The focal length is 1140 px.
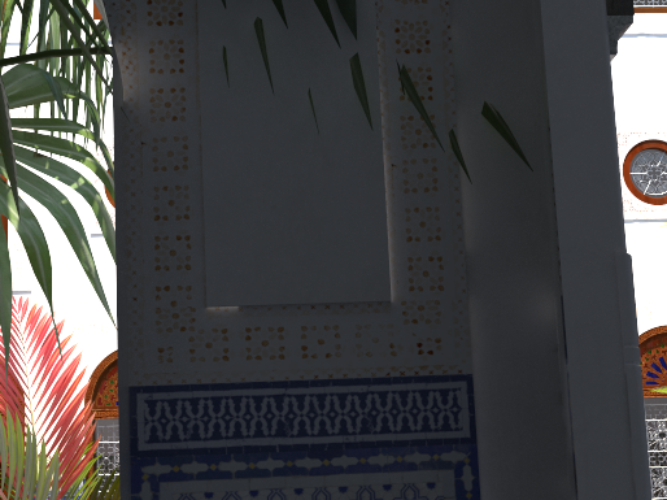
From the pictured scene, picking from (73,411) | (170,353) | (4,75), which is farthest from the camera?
(73,411)

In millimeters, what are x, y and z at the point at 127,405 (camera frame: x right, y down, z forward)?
(-275, 208, 1504)

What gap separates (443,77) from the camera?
65.6 inches

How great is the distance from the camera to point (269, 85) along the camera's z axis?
64.3 inches

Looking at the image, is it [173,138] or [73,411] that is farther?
[73,411]

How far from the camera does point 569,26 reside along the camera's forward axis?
4.55 feet

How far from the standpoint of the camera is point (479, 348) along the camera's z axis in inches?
62.8

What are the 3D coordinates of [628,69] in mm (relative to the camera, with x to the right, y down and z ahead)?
(1718, -1042, 6746)

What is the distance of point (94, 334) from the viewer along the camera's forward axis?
20.1 feet

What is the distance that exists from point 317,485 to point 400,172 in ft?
1.50

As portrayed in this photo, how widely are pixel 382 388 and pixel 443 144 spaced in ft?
1.19

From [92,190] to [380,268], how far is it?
4.78 feet

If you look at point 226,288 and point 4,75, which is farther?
point 4,75

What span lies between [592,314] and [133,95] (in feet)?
2.36

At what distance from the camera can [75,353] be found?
6.10 meters

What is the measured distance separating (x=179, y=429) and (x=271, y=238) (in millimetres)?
292

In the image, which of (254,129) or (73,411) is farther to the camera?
(73,411)

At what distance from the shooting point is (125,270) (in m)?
1.54

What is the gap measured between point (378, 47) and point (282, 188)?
10.1 inches

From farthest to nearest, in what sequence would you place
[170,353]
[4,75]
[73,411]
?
[73,411] > [4,75] > [170,353]

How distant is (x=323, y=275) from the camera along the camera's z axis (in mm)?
1580

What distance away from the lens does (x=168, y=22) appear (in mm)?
1647

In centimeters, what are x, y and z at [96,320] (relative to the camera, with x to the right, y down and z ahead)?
(-129, 38, 615)
